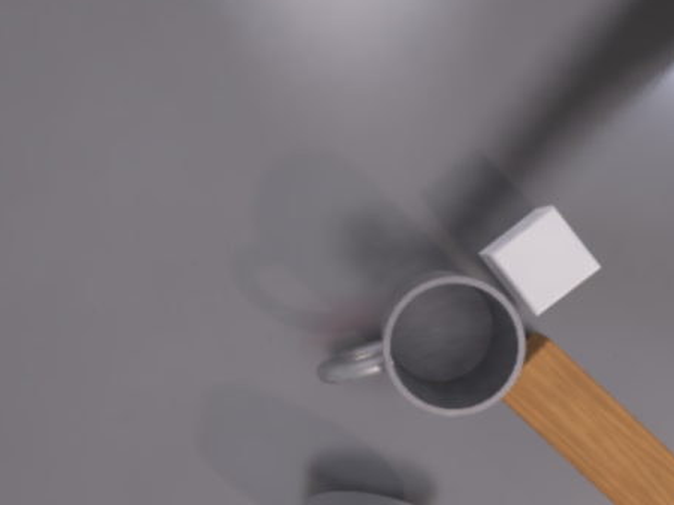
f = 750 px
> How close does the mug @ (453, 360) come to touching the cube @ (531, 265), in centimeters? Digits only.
1.0
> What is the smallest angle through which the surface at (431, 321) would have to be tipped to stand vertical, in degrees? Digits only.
90
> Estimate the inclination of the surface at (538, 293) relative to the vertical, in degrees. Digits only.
90
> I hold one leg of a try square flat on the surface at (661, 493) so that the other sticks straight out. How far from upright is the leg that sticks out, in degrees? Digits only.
0
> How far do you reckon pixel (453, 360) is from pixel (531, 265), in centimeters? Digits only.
7.4
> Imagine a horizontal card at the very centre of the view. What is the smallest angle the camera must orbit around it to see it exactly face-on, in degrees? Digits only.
3
